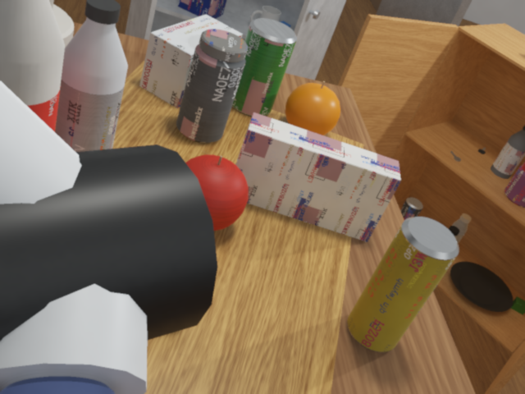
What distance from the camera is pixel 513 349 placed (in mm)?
1641

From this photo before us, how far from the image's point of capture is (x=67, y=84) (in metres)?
0.574

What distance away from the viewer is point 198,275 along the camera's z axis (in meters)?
0.308

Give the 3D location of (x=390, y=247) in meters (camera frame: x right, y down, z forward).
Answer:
(0.113, 0.044, 0.540)

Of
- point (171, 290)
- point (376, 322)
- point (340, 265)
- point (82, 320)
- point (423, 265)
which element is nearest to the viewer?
point (82, 320)

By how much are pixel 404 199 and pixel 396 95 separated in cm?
53.2

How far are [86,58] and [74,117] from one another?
62mm

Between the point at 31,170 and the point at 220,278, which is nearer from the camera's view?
the point at 31,170

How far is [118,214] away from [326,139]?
0.426 metres

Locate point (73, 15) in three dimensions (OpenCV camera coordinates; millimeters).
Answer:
(-741, -712, 2402)

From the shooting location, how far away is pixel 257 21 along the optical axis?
0.816 meters

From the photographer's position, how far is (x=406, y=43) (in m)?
1.500

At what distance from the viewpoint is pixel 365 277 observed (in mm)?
669

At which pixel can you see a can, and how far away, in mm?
[263,66], 814 mm

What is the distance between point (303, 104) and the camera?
823 mm

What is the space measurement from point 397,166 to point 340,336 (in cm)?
20.9

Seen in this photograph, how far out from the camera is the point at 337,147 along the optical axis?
26.69 inches

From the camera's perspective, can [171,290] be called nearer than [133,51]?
Yes
